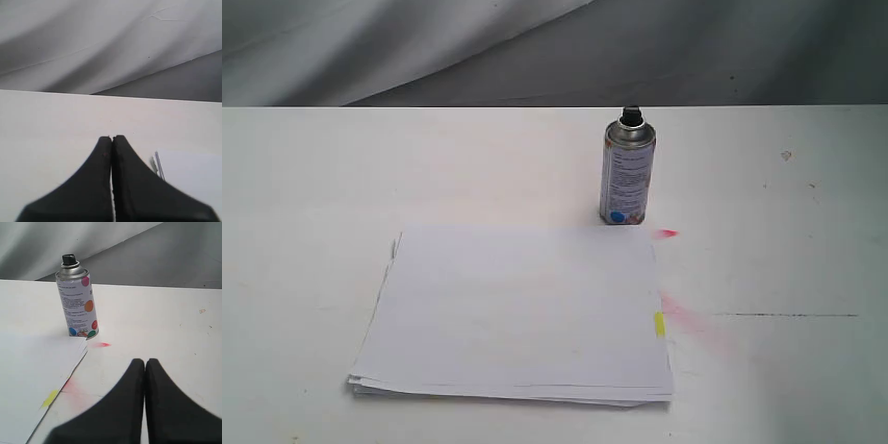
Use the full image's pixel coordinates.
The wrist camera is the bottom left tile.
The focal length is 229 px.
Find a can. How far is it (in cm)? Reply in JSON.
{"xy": [77, 304], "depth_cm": 42.2}
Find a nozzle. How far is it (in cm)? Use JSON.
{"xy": [68, 259], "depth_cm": 39.5}
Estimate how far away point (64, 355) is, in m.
0.42
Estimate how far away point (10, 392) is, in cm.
35.3
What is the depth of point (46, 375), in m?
0.38
